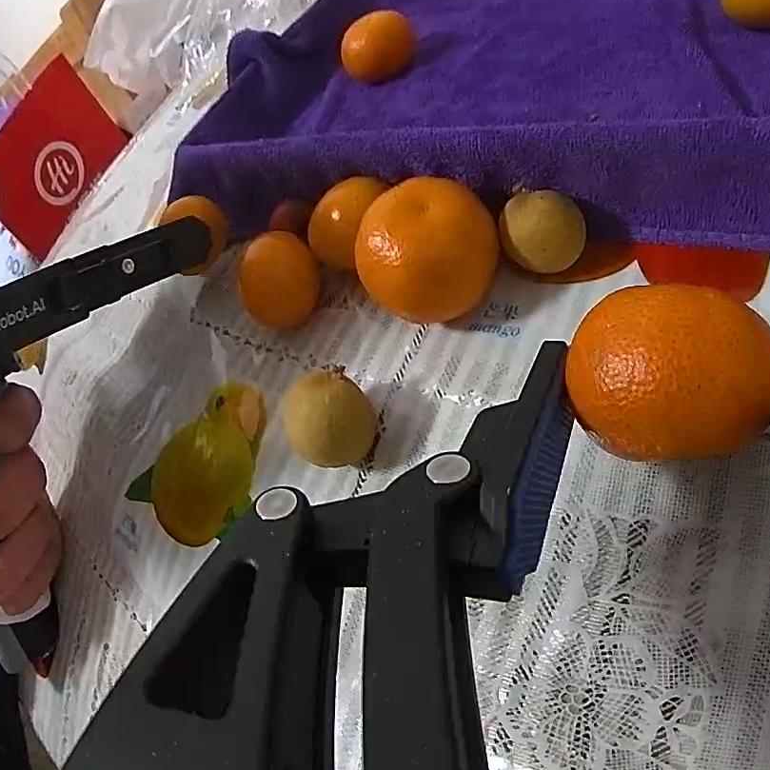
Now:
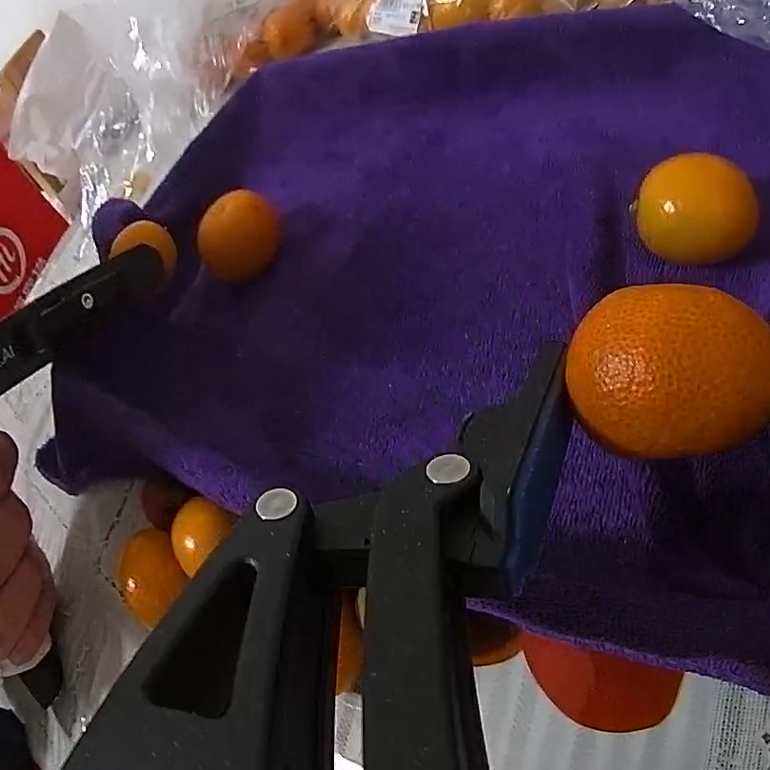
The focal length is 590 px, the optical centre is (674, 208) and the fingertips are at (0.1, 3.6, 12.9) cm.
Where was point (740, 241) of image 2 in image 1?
out of view
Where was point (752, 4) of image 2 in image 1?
out of view
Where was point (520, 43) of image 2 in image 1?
out of view
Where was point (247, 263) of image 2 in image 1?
[387, 62]
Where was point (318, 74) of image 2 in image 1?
out of view
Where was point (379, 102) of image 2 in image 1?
out of view
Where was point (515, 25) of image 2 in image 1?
out of view
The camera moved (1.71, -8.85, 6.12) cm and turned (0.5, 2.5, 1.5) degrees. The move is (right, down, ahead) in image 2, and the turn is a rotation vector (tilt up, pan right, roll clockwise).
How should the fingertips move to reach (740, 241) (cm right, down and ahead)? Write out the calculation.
Same point in image 1: out of view, so can't triangulate
Estimated depth ~ 15.9 cm
Right of the camera = (x - centre x) * depth / focal length = (740 - 674) * 15.9 / 590 = 1.8 cm
Down from the camera = (y - centre y) * depth / focal length = (241 - 208) * 15.9 / 590 = 0.9 cm
Offset = (right, down, depth) - fingertips = (1.8, 0.9, 15.9) - (0.1, 3.6, 12.9) = (1.7, -2.7, 3.0) cm
Would closing now pinch that exact spot? no
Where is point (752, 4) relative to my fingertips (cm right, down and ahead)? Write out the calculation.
Same point in image 1: out of view, so can't triangulate
Estimated depth ~ 20.5 cm
Right of the camera ~ 2.9 cm
Down from the camera ~ -7.5 cm
Offset = (right, down, depth) - fingertips = (2.9, -7.5, 20.5) - (0.1, 3.6, 12.9) = (2.8, -11.1, 7.6) cm
Would closing now pinch that exact spot? no
